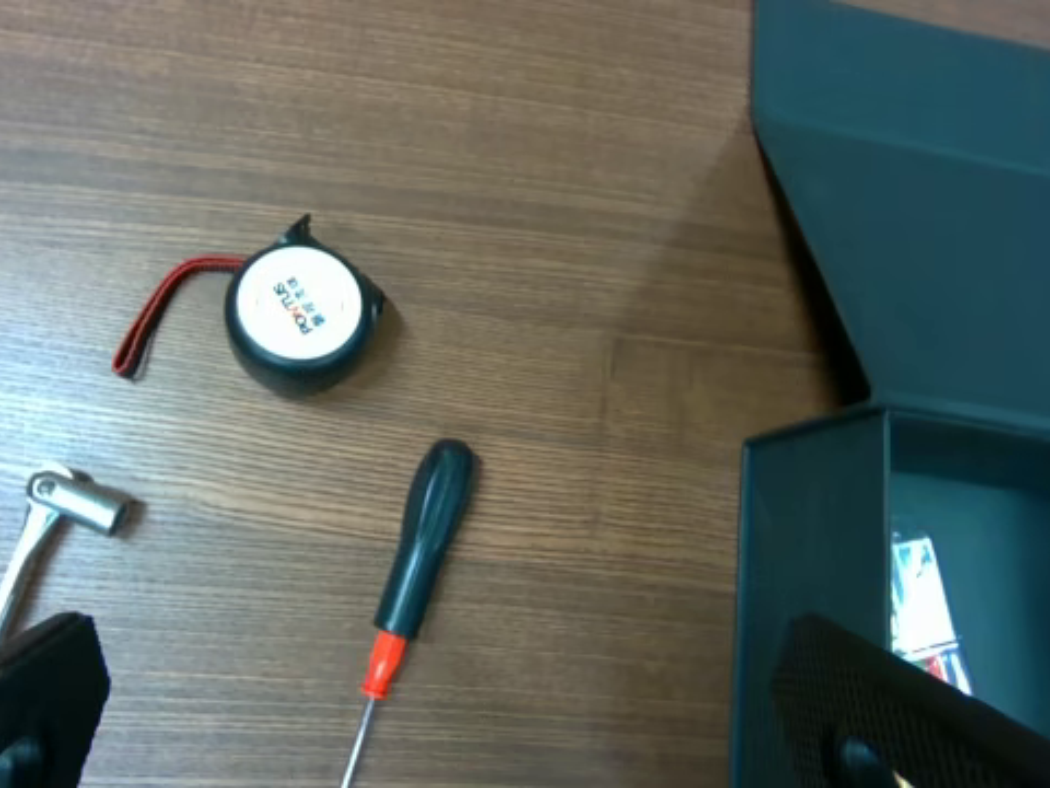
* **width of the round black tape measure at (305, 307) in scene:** 5cm
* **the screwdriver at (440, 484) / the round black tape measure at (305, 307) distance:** 8cm
